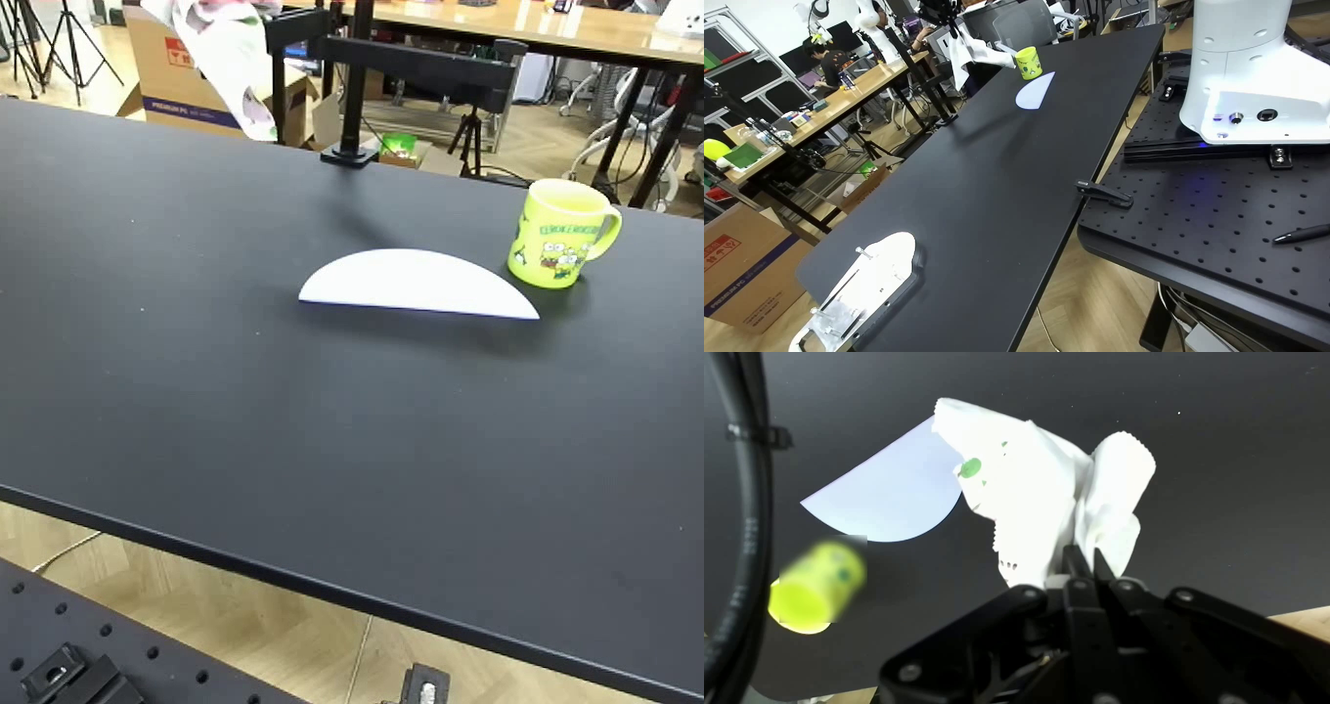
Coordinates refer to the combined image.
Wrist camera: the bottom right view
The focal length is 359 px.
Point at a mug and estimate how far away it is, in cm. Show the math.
Position in the image: (816, 585)
Edge pixels: (790, 564), (844, 610)
Apparent size = √((844 - 790)² + (610 - 564)²) = 71 px
Physical size ≈ 9.1 cm
Distance = focal length · physical size / apparent size = 359 · 9.1 / 71 = 46.0 cm
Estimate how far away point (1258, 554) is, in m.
0.489
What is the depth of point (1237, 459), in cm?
43.2
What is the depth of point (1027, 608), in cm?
11.3
